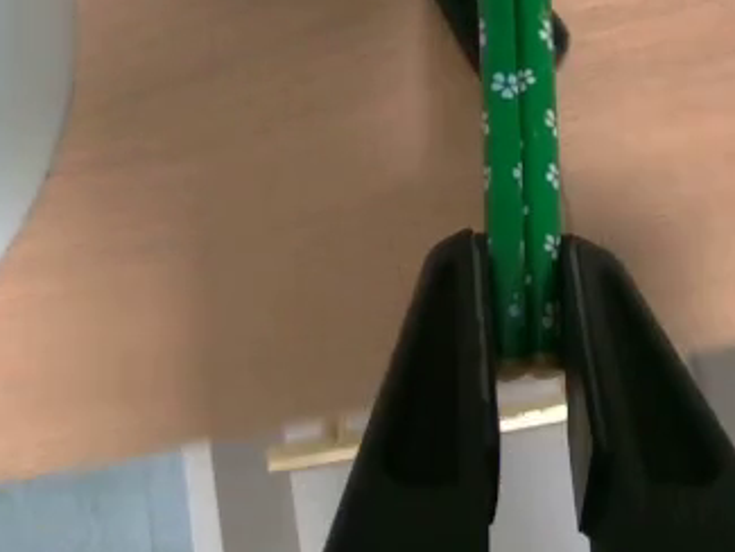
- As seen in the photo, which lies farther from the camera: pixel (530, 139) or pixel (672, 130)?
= pixel (672, 130)
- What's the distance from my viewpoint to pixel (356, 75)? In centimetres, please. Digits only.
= 19.8
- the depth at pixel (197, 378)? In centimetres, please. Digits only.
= 19.0
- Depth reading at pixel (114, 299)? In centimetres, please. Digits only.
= 19.9
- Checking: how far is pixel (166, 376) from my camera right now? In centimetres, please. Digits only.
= 19.2
